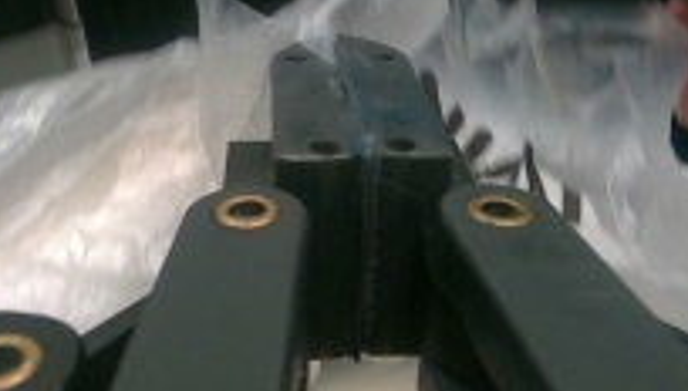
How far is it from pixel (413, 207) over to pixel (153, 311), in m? about 0.04 m
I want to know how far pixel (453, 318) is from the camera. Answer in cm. about 9 cm
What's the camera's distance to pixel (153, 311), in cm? about 6 cm
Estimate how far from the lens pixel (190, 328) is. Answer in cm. about 6 cm
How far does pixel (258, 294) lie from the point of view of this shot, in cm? about 7 cm
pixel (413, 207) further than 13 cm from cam no
